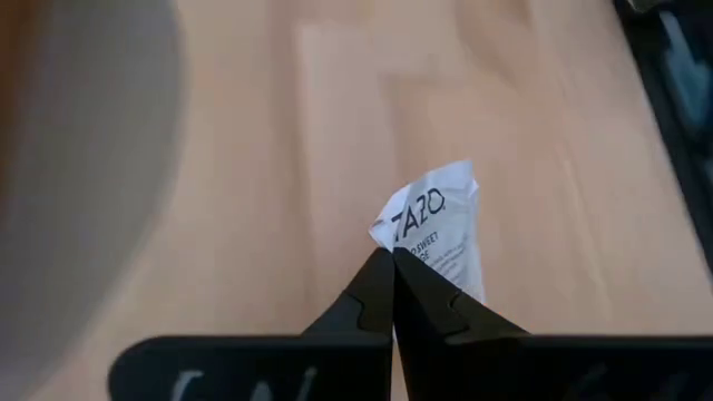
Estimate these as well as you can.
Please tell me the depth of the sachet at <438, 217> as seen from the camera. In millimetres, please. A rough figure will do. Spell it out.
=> one hundred fifteen millimetres
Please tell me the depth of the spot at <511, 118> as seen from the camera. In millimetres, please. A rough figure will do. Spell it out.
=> one hundred eighty-nine millimetres
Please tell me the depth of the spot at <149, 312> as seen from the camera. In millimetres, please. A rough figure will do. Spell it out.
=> one hundred forty-nine millimetres
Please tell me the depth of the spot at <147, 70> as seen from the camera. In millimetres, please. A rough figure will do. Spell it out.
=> one hundred seventy-seven millimetres
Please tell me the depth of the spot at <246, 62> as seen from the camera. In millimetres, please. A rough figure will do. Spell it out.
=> one hundred eighty-three millimetres
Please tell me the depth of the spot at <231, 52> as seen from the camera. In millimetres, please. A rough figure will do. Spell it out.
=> one hundred eighty-four millimetres
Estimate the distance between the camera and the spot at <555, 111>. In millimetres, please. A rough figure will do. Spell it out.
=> one hundred ninety-three millimetres
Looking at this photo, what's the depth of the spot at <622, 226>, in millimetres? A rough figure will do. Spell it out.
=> one hundred seventy-nine millimetres
